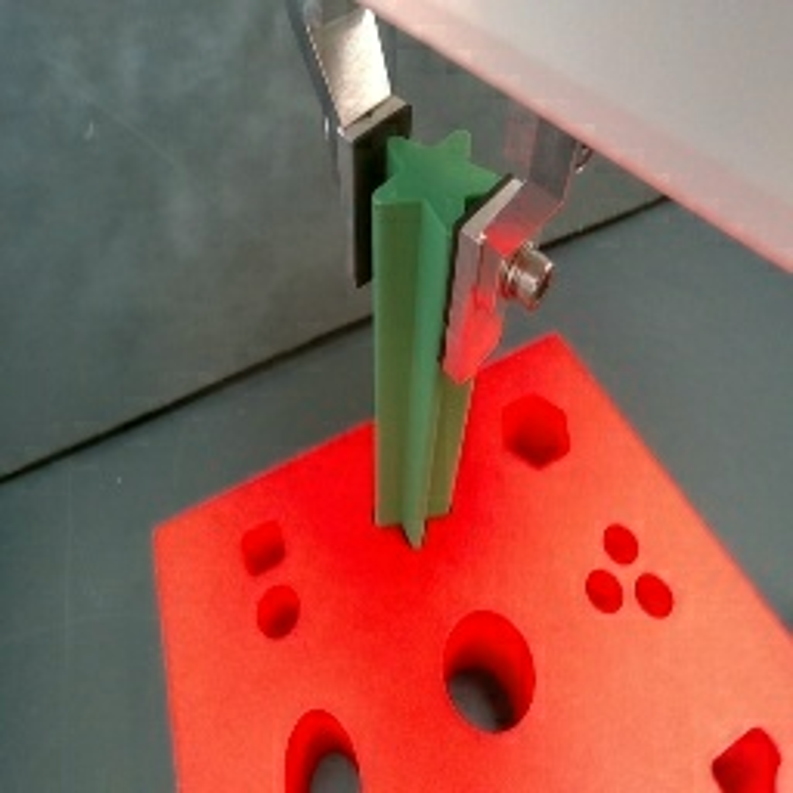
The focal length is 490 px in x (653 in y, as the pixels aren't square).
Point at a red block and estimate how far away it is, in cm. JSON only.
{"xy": [373, 667], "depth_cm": 19.2}
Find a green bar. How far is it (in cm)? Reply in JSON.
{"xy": [413, 360], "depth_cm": 15.9}
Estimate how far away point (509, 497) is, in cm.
22.8
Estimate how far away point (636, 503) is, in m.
0.223
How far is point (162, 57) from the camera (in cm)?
31.4
